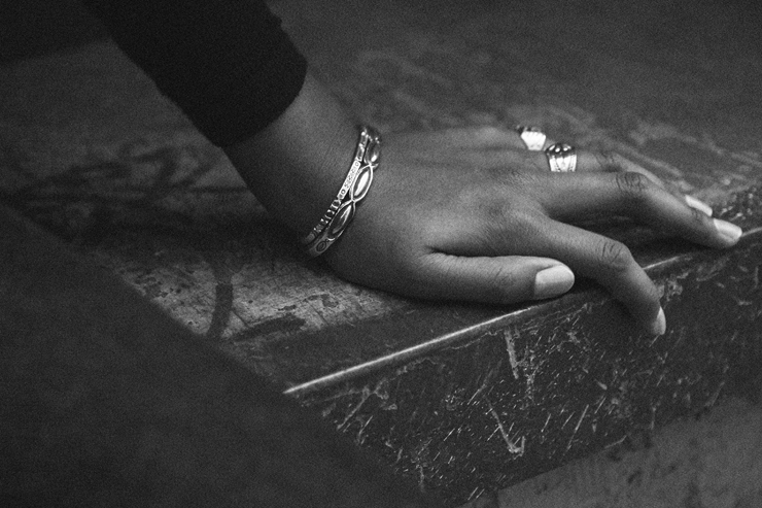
From one end to the other, the wide cuff bracelet at x=347, y=195 is roughly 6.0 centimeters.
The depth at the wide cuff bracelet at x=347, y=195 is 56.7 centimeters.
